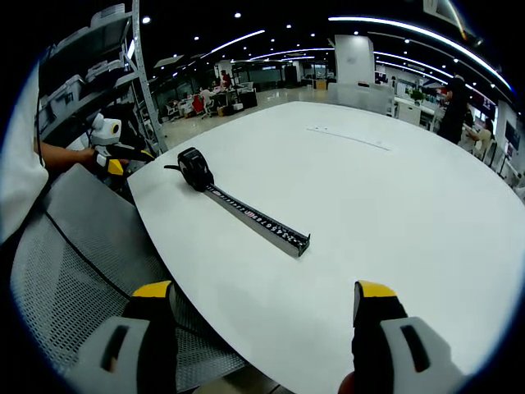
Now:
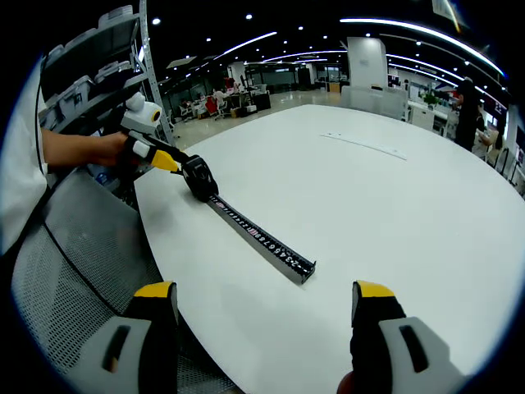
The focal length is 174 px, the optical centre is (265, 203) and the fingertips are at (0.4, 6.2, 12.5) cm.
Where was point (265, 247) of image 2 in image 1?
[262, 226]
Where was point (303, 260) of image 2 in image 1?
[298, 235]
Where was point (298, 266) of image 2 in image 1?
[293, 240]
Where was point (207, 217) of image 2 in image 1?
[204, 206]
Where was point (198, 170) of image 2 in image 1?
[195, 161]
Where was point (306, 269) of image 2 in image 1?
[301, 242]
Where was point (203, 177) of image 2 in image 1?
[200, 168]
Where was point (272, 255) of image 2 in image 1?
[270, 232]
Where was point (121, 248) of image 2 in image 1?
[122, 237]
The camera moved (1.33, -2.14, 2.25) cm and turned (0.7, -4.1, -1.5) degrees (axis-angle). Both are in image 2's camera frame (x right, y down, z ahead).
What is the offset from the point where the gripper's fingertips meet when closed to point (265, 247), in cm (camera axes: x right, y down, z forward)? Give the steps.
Match in image 1: (262, 226)
Lens distortion: small
With the camera's turn undone = (262, 226) rotated by (-0.7, 4.1, 1.5) degrees = (274, 228)
Shift in y = 228 - 247 = -19 px
Pixels from centre = 228 - 203 = 25 px
Depth = (focal length * move down - pixels from centre * move ahead) / shift = (174 * (-2.14) - 25 * 2.25) / (-19) = (-372.36 - 56.25) / (-19) = -428.61 / (-19) = 22.6 cm
Right of the camera ~ 0.0 cm
Down from the camera ~ 5.9 cm
From the fingertips = (right, down, depth) - fingertips = (0.0, 5.9, 22.6) - (0.4, 6.2, 12.5) = (-0.4, -0.3, 10.1) cm
Would the fingertips close on that exact spot? no
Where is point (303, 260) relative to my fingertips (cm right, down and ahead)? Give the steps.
Match in image 1: (298, 235)
Lens distortion: too large to triangulate
Estimated depth ~ 19.5 cm
Right of the camera ~ 4.6 cm
Down from the camera ~ 6.8 cm
From the fingertips = (right, down, depth) - fingertips = (4.6, 6.8, 19.5) - (0.4, 6.2, 12.5) = (4.2, 0.6, 7.0) cm
Would the fingertips close on that exact spot? no
